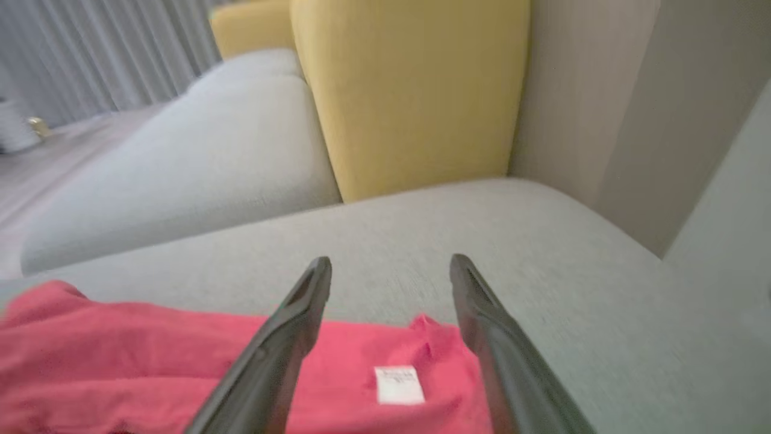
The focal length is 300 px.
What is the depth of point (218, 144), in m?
0.623
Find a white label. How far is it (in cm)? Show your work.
Pixel: (397, 384)
Edges: (376, 386), (420, 384)
Apparent span = sqrt((420 - 376)^2 + (386 - 384)^2) = 44 px
Physical span: about 2.6 cm
Distance from the camera = focal length * physical span / apparent span = 300 * 2.6 / 44 = 17.7 cm
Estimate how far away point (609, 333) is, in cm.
21.1
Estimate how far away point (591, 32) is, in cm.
34.1
